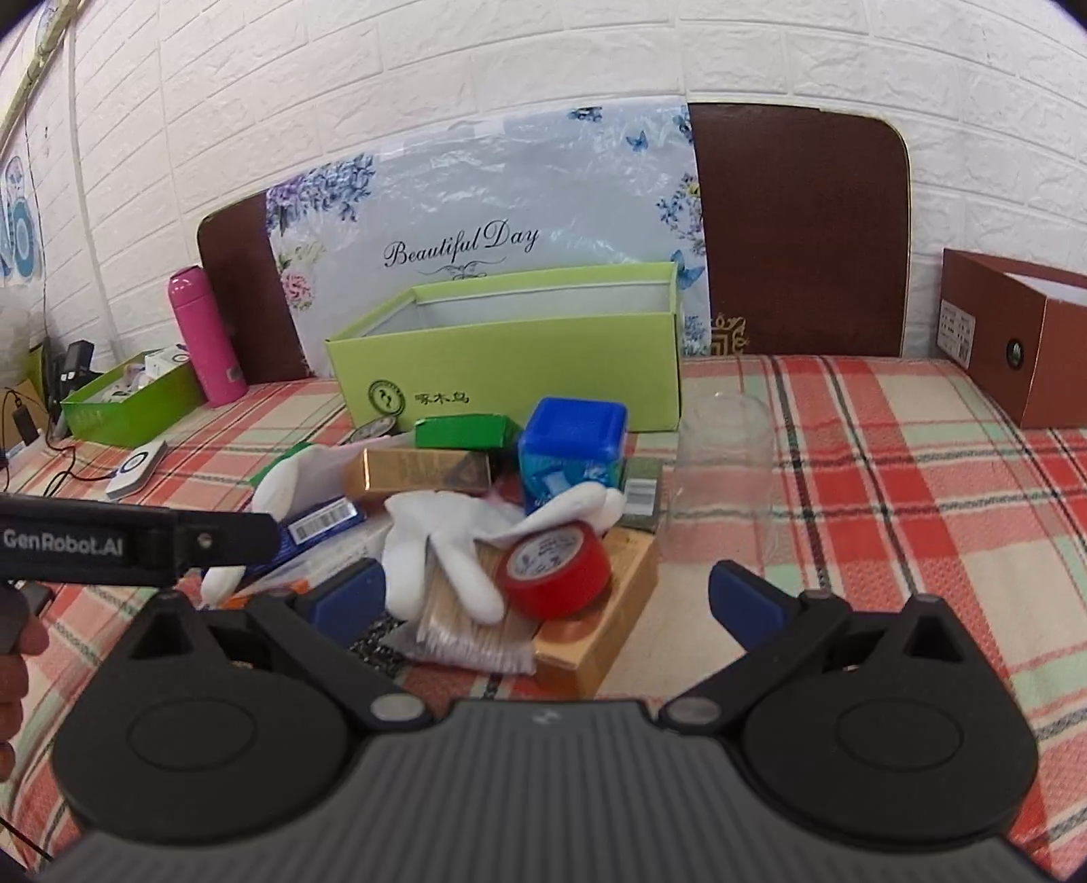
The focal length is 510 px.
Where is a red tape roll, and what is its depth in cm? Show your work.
Location: (556, 571)
Endpoints: (506, 597), (604, 548)
Size in the image = √((604 - 506)² + (597 - 548)²) = 110 px
Physical size ≈ 4.5 cm
Distance = focal length · physical size / size in the image = 510 · 4.5 / 110 = 20.9 cm
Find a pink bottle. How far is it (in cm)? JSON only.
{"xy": [194, 305], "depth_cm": 52.9}
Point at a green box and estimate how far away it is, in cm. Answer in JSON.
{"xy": [492, 344], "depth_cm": 35.1}
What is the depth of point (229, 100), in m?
0.45
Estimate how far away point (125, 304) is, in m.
0.67
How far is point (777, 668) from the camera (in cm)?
6.4
